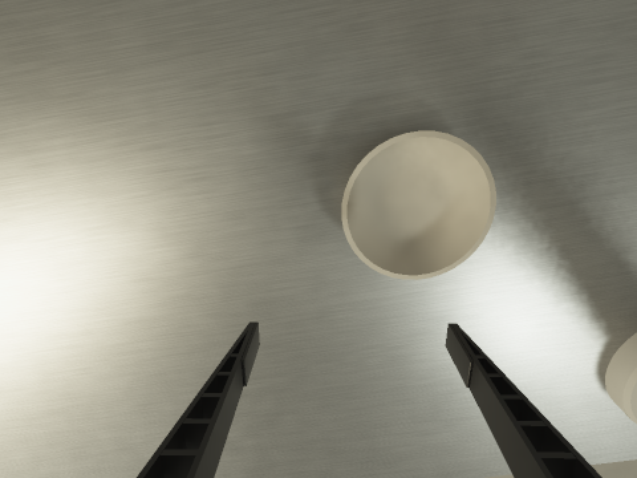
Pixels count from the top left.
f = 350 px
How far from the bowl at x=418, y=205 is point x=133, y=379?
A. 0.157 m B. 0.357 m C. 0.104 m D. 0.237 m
D.
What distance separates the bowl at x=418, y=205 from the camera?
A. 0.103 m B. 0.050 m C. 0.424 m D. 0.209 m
D.
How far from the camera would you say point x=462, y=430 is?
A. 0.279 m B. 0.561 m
A.
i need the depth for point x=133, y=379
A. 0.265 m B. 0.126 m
A.
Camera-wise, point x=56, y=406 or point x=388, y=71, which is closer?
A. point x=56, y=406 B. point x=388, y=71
B.
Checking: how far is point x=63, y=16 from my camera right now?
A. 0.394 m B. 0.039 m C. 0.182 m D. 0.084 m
C.
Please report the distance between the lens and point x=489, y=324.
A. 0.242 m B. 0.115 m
A.
